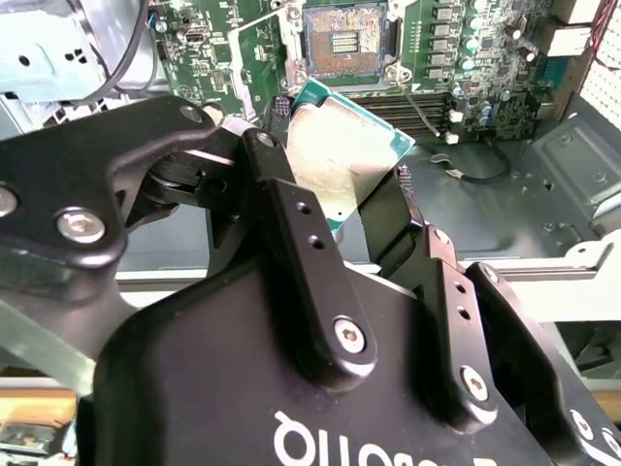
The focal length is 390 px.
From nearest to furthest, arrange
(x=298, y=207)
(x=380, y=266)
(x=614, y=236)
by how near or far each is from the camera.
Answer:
(x=298, y=207), (x=380, y=266), (x=614, y=236)

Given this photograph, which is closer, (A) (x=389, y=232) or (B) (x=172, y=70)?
(A) (x=389, y=232)

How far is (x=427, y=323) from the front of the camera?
9.2 centimetres

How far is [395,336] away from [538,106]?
0.286 meters

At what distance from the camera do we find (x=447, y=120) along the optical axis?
12.32 inches

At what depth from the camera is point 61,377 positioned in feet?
0.208

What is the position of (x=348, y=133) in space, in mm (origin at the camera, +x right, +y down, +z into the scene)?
(15, -36, 141)

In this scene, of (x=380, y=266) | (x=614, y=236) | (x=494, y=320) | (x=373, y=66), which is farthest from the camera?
(x=373, y=66)

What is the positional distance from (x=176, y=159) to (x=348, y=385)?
0.072 meters

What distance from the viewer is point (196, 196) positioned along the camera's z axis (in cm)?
10.8

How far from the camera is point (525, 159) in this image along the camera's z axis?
294 millimetres

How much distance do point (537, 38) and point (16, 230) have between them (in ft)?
1.083

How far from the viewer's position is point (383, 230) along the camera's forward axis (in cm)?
14.6

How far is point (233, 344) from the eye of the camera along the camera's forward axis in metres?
0.063

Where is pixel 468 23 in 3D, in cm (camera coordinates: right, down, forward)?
(11.3, -14.7, 26.9)

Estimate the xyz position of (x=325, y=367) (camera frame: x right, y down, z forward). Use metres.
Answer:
(0.003, 0.022, 0.063)

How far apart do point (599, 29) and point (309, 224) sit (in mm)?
275

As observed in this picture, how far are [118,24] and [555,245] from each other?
1.137 ft

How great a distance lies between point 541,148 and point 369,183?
19.4 centimetres

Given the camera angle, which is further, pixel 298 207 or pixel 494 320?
pixel 494 320

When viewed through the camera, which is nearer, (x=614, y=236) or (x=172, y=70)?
(x=614, y=236)

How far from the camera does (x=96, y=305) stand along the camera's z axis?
6.5 cm

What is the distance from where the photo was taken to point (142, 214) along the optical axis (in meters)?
0.098
